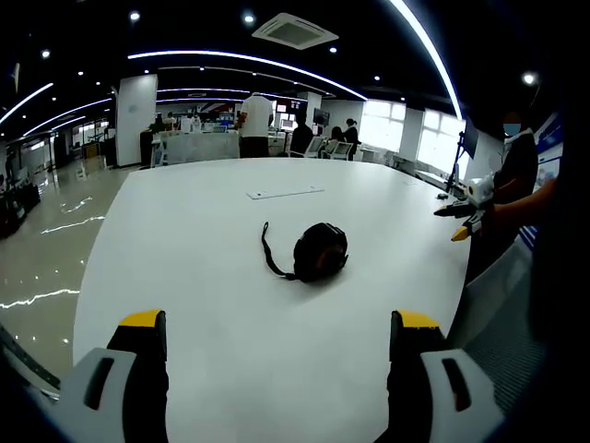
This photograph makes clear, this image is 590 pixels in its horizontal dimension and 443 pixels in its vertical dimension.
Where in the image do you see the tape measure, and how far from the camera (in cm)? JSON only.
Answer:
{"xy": [320, 250], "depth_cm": 27.3}

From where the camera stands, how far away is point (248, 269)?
0.31 m

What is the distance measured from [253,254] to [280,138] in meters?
3.57

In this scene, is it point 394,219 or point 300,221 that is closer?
point 300,221

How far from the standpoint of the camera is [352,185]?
0.87 m

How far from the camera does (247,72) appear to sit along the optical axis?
172.91 inches

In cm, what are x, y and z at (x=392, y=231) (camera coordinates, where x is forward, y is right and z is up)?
(50.2, 30.4, -1.9)

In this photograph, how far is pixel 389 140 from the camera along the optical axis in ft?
17.31

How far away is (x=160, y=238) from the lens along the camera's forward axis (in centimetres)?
34.3

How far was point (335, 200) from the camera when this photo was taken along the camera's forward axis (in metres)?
0.65

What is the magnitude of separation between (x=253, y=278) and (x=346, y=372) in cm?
19.5

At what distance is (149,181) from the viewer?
2.097 ft

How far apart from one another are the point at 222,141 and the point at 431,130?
5.94 metres

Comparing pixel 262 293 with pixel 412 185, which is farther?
pixel 412 185

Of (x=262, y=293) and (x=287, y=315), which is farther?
(x=262, y=293)

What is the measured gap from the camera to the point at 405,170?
4.92 meters

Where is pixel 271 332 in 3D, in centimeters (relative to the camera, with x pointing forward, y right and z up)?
(21.5, -1.9, -13.4)

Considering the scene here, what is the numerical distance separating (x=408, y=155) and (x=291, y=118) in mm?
3769
